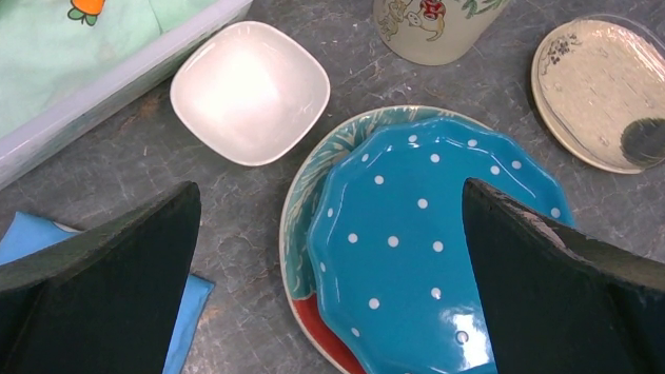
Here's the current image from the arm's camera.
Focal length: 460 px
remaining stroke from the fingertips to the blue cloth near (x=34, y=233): 2.6 in.
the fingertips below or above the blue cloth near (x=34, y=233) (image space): Above.
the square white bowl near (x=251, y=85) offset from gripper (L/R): Left by 2.5 in.
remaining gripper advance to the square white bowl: 7.0 in.
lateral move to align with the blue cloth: Left by 8.0 in.
